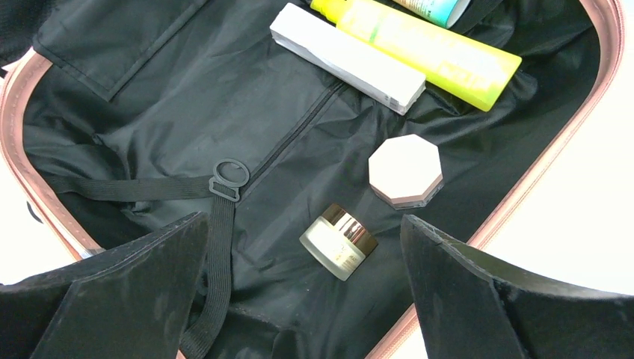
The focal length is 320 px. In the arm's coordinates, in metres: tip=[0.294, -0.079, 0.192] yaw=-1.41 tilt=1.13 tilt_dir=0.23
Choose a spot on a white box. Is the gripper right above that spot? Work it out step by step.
White box: at (373, 71)
Where the gripper would land: (331, 240)
Gap right in the picture ≈ 0.039 m
Gap up in the picture ≈ 0.155 m
Picture right, in the arm's axes = (cos(yaw), sin(yaw)) = (cos(-1.41), sin(-1.41)) = (0.160, -0.987)
Picture up, in the arm's axes = (-sin(yaw), cos(yaw)) = (0.987, 0.160)
Move = gap right * picture right + gap up * picture up = 0.039 * (0.160, -0.987) + 0.155 * (0.987, 0.160) = (0.159, -0.014) m
Goal = tip + move = (0.294, -0.079) + (0.159, -0.014) = (0.453, -0.093) m
Distance to move = sqrt(0.159^2 + (-0.014)^2) = 0.160 m
Lined up (within 0.02 m)? 0.160 >= 0.02, so no
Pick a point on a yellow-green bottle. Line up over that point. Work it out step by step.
Yellow-green bottle: at (465, 66)
Where the gripper would land: (331, 240)
Gap right in the picture ≈ 0.115 m
Gap up in the picture ≈ 0.142 m
Picture right, in the arm's axes = (cos(yaw), sin(yaw)) = (cos(-1.41), sin(-1.41)) = (0.160, -0.987)
Picture up, in the arm's axes = (-sin(yaw), cos(yaw)) = (0.987, 0.160)
Move = gap right * picture right + gap up * picture up = 0.115 * (0.160, -0.987) + 0.142 * (0.987, 0.160) = (0.159, -0.091) m
Goal = tip + move = (0.294, -0.079) + (0.159, -0.091) = (0.453, -0.170) m
Distance to move = sqrt(0.159^2 + (-0.091)^2) = 0.183 m
Lined up already (within 0.02 m)? 0.183 >= 0.02, so no
